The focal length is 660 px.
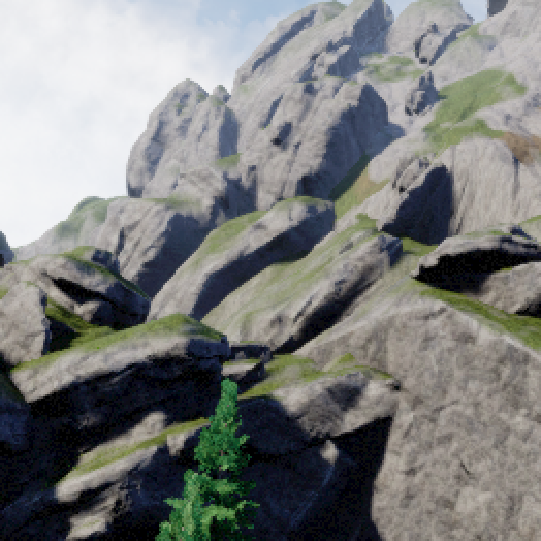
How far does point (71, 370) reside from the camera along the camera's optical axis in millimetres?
37551

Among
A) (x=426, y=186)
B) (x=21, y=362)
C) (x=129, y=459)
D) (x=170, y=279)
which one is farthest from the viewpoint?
(x=170, y=279)

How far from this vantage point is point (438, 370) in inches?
1712

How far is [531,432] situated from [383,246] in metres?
27.5

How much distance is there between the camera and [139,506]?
3638 centimetres

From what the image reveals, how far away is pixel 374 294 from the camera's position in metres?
59.8

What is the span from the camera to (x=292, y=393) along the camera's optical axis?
4525cm

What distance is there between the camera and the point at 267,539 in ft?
143

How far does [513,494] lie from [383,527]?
10267 mm

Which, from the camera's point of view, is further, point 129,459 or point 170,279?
point 170,279

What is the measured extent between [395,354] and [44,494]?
23.7 metres

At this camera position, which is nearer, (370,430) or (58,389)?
(58,389)

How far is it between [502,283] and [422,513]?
1635 cm

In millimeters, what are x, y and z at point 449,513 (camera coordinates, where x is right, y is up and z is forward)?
(11243, -14909, 41690)

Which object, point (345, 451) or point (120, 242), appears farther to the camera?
point (120, 242)

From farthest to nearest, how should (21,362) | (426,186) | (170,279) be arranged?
1. (170,279)
2. (426,186)
3. (21,362)

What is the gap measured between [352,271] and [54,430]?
30.4 meters

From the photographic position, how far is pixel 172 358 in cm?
3816

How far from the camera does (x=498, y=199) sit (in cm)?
6926

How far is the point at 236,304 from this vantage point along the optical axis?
73.1 metres

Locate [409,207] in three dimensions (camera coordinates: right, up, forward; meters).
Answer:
(15.05, 6.87, 69.28)

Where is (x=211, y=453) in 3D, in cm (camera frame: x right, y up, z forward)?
(-271, -873, 3303)

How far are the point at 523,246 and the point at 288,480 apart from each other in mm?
23464
